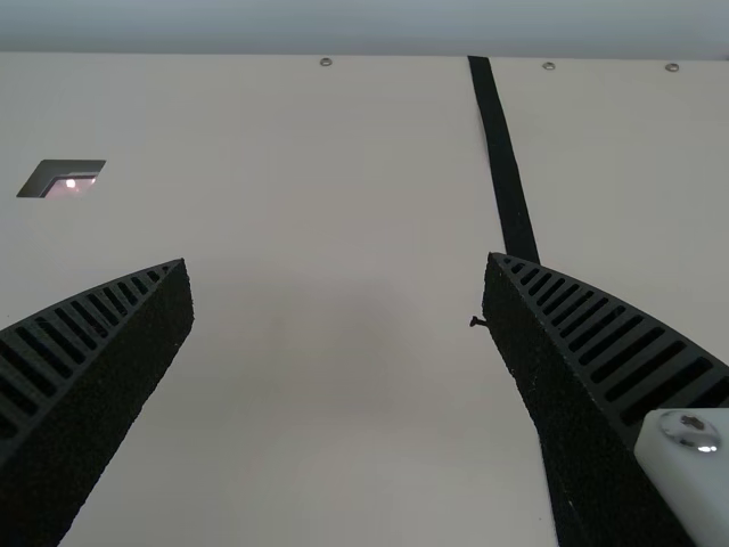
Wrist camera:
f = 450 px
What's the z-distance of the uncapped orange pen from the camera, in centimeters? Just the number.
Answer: can't see any uncapped orange pen
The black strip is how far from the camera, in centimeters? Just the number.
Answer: 41.5
